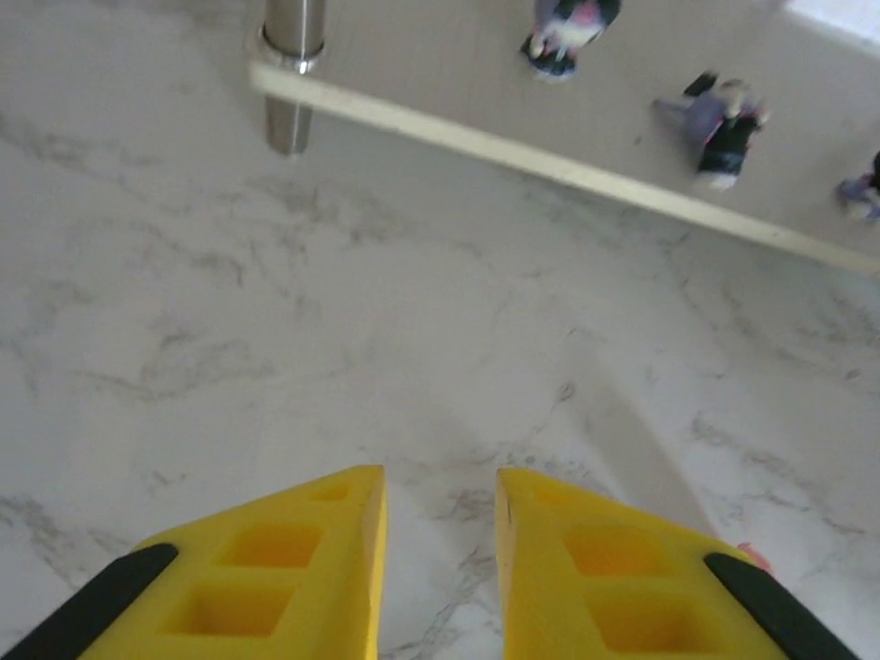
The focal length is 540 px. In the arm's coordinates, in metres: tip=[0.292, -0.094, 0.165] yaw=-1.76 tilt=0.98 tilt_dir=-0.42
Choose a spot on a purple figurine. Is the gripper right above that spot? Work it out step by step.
Purple figurine: pixel (567, 24)
Going straight down, the gripper lands at: (328, 538)
Gap right in the picture ≈ 0.073 m
Gap up in the picture ≈ 0.217 m
Picture right, in the arm's axes = (cos(yaw), sin(yaw)) = (cos(-1.76), sin(-1.76)) = (-0.188, -0.982)
Picture up, in the arm's axes = (-sin(yaw), cos(yaw)) = (0.982, -0.188)
Move = gap right × picture right + gap up × picture up = 0.073 × (-0.188, -0.982) + 0.217 × (0.982, -0.188) = (0.199, -0.112) m
Target = tip + move = (0.292, -0.094) + (0.199, -0.112) = (0.491, -0.206) m
Distance to move = √(0.199² + (-0.112)²) = 0.228 m
Lined up (within 0.02 m)? 0.228 ≥ 0.02, so no
